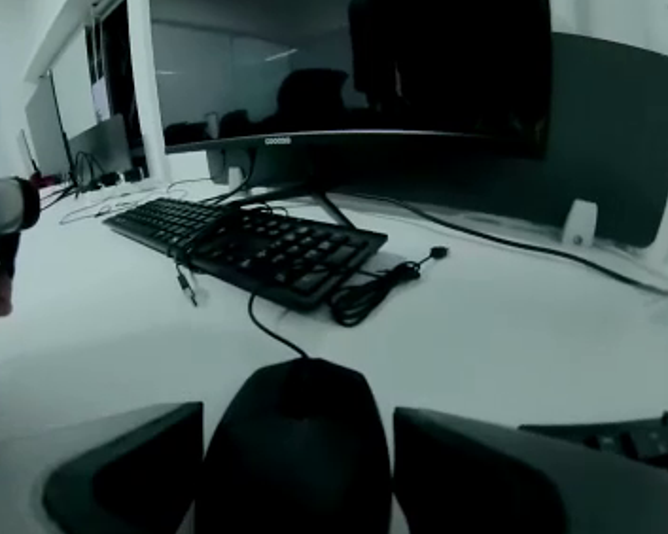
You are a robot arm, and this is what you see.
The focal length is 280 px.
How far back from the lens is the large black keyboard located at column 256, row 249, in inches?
Maybe 9.8 in.

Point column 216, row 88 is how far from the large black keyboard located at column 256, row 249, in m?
It comes to 0.313 m.

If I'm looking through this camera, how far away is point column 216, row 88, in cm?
Approximately 37.9 cm.

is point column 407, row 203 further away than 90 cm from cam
No.

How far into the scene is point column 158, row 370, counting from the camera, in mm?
Roughly 148 mm.

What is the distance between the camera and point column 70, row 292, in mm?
224 mm or so.

